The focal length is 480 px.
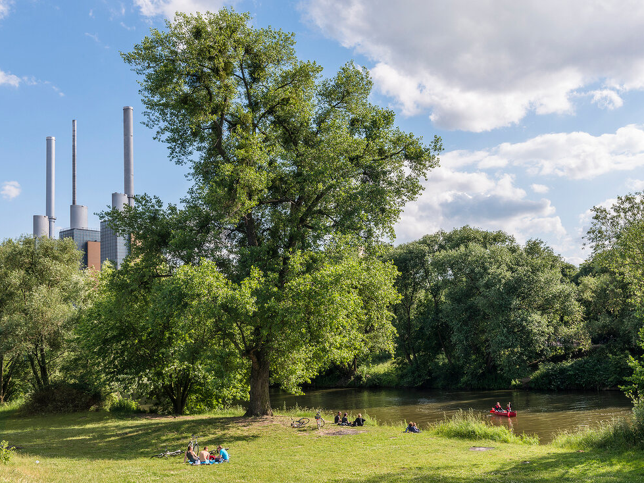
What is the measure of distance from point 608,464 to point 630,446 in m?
2.75

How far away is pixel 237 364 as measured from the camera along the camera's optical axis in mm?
24008

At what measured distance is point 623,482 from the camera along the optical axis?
1186 centimetres

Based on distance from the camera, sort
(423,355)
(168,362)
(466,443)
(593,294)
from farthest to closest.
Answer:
(423,355)
(593,294)
(168,362)
(466,443)

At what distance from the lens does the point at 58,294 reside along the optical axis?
36113mm

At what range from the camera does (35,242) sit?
40.1m

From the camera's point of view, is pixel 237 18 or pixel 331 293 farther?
pixel 237 18

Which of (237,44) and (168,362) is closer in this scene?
(237,44)

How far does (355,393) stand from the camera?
51580 mm

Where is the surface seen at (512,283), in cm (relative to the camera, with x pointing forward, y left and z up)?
(4514, -1825, -406)

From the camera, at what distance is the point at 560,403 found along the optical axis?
3583 cm

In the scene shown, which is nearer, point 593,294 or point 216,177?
point 216,177

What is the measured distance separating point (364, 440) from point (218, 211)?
12589 millimetres

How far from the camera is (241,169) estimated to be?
23124 mm

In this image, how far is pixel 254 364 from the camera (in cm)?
2540

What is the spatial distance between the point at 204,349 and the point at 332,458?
904 cm

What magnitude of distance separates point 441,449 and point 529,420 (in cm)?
1471

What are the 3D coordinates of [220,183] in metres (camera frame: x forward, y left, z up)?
(23.82, 5.03, 2.86)

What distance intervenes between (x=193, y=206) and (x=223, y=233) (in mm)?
2158

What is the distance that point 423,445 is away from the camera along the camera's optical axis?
1893 cm

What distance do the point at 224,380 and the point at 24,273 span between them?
84.4 ft

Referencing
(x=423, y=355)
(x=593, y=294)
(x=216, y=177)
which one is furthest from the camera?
(x=423, y=355)

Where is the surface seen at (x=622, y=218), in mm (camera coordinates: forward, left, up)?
(39516, -25327, 1970)
